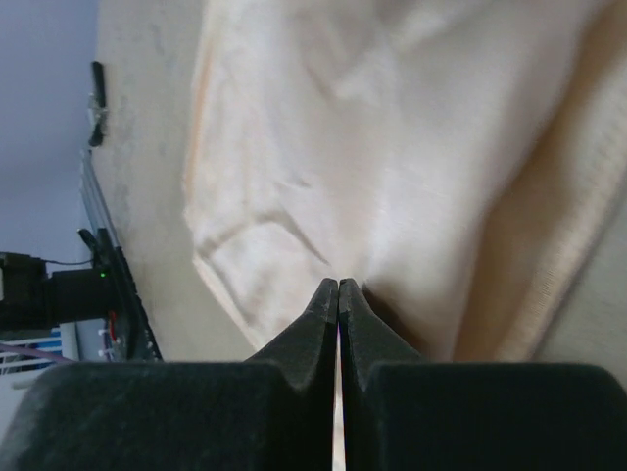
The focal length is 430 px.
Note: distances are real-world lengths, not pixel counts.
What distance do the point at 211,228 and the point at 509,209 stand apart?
215mm

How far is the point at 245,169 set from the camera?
24.3 cm

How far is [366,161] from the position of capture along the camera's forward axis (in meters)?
0.158

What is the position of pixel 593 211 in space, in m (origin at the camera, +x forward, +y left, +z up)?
(0.095, -0.065, 0.006)

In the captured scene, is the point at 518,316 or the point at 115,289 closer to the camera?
the point at 518,316

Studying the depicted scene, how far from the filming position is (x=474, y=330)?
123 millimetres

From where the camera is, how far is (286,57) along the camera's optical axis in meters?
0.202

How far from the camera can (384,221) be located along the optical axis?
0.489ft

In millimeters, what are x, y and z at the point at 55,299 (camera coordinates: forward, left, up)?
(489, 286, -72)

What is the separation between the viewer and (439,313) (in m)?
0.131

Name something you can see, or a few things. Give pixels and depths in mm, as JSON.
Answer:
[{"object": "cloth", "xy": [390, 147], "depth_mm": 147}]

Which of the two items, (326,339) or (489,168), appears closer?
(326,339)

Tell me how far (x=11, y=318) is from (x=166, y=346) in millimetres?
176

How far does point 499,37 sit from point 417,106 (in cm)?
3.2

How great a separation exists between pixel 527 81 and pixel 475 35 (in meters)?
0.024

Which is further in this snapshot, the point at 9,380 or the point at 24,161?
the point at 9,380

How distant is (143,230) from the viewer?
1.458 feet

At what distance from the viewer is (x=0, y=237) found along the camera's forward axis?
737mm
